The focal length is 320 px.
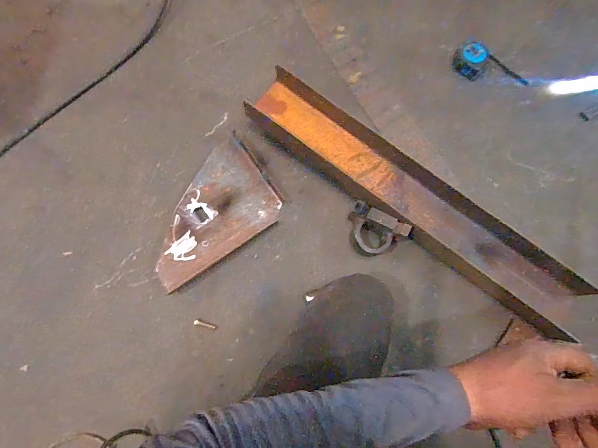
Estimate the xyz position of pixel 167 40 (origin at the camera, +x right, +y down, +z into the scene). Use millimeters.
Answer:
(-354, -496, 874)

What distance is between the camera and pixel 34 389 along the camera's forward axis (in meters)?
0.683

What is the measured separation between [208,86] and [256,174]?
0.922ft

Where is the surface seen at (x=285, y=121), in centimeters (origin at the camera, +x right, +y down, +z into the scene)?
(-3.2, -24.0, 76.0)

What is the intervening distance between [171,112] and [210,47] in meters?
0.210

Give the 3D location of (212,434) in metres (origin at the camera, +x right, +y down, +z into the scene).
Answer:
(-0.075, 0.183, 0.281)

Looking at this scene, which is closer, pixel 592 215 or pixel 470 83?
pixel 592 215

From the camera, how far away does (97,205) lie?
0.762m

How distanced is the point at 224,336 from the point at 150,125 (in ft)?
1.814

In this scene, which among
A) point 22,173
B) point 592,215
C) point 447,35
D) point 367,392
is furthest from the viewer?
point 447,35

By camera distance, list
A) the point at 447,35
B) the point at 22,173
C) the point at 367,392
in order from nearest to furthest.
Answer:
1. the point at 367,392
2. the point at 22,173
3. the point at 447,35

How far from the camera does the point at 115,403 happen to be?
2.226 ft

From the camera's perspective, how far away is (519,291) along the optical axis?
2.460 feet

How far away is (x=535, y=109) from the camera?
859mm

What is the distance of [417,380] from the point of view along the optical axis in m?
0.288

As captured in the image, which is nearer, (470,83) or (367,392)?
(367,392)

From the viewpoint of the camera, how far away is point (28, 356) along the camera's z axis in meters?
0.699

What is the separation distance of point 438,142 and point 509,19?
366mm

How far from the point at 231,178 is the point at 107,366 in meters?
0.491

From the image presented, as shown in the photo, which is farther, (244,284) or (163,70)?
(163,70)

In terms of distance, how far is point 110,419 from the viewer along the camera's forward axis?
670 millimetres

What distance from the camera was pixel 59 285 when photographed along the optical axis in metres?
0.733

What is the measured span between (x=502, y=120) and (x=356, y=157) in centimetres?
40.8
